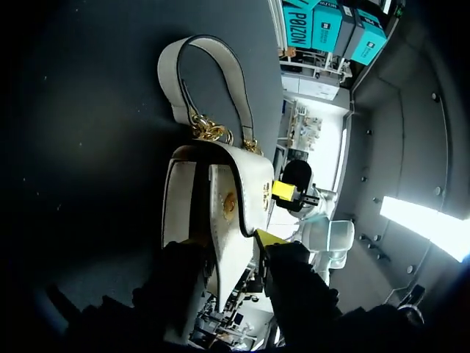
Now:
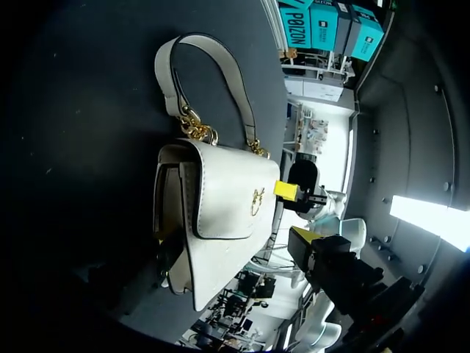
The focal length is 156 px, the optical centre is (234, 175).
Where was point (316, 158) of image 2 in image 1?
[308, 155]
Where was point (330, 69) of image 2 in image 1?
[327, 68]
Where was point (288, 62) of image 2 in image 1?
[286, 59]
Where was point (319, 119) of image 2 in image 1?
[313, 117]
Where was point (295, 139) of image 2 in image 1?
[288, 135]
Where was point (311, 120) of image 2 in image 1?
[305, 118]
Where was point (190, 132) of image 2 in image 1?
moved
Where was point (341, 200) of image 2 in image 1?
[331, 199]
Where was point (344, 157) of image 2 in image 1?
[337, 155]
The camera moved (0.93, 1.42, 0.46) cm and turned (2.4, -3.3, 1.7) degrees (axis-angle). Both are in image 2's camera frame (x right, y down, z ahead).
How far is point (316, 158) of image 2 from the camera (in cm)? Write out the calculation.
Same point in image 1: (308, 155)
Lens distortion: too large to triangulate
Estimated depth: about 470.3 cm
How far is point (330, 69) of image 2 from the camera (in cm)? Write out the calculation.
Same point in image 1: (327, 68)
Lens distortion: too large to triangulate
Estimated depth: about 248.6 cm
